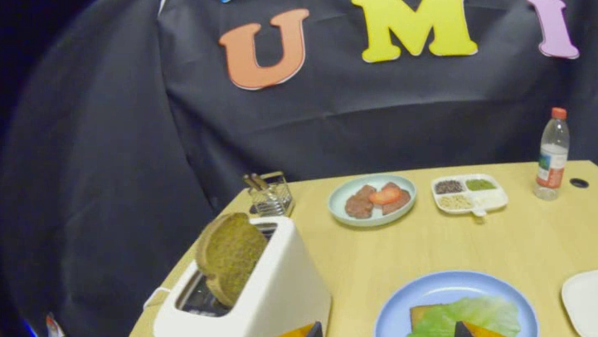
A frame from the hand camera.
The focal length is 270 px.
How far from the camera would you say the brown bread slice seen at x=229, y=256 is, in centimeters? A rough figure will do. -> approx. 25 cm
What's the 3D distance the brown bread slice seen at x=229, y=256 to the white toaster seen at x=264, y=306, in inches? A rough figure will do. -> approx. 3 in
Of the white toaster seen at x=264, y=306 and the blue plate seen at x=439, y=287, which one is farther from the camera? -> the blue plate
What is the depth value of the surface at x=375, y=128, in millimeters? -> approx. 829 mm
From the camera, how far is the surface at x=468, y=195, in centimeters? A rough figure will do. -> approx. 50 cm
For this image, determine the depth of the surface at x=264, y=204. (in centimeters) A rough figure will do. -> approx. 64 cm
